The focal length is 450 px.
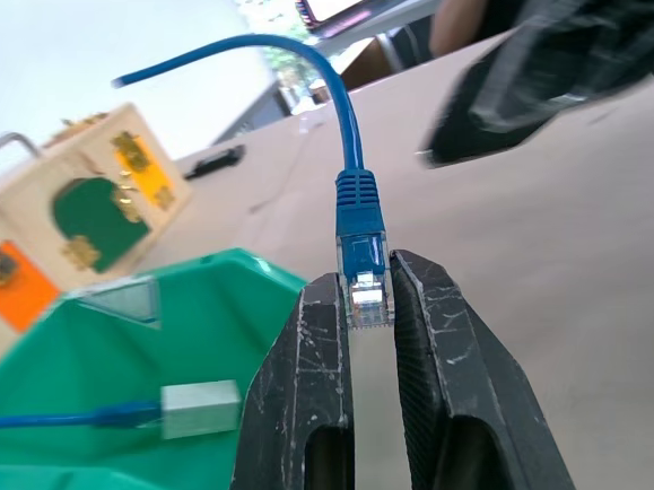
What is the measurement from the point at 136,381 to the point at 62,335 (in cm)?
4.8

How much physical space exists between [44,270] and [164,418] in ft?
0.80

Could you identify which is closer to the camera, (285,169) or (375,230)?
(375,230)

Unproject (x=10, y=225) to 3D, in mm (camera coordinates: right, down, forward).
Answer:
(-259, -16, 362)

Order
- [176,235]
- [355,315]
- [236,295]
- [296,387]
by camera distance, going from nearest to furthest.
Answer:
[296,387], [355,315], [236,295], [176,235]

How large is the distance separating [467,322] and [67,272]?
41.7 cm

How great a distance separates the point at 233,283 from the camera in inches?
8.35

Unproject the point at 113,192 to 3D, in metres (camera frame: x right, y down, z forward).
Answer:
(-0.214, -0.053, 0.447)

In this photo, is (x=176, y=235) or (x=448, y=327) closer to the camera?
(x=448, y=327)

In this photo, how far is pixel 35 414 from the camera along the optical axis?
22.6cm

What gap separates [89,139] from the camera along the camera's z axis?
441mm

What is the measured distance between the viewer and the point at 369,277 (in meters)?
0.09

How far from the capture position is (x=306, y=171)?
0.47 m

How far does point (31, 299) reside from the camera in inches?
14.36

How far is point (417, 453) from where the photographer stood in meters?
0.07

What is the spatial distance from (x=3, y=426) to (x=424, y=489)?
23.1cm

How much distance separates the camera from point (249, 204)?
1.511 ft

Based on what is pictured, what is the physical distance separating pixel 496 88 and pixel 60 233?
0.41m

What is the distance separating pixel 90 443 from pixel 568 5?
0.28 metres

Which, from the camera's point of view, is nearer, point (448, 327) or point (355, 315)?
point (448, 327)

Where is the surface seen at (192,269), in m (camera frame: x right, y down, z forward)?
(-0.064, 0.012, 0.215)

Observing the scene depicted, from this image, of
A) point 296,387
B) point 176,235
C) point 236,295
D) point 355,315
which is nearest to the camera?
point 296,387

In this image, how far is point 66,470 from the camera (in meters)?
0.15
